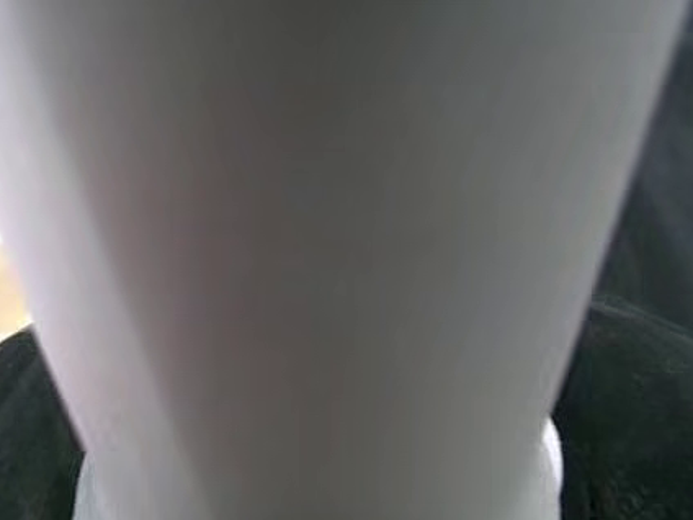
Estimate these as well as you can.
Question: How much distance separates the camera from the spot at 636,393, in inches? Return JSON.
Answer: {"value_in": 2.7}

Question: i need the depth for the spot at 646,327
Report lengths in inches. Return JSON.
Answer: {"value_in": 2.9}

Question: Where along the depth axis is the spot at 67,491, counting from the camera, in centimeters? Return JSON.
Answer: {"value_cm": 6.9}

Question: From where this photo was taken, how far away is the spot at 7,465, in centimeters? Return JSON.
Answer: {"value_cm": 6.0}

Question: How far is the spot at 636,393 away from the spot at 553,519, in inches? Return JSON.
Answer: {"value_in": 0.6}

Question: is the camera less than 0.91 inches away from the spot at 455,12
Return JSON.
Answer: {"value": false}

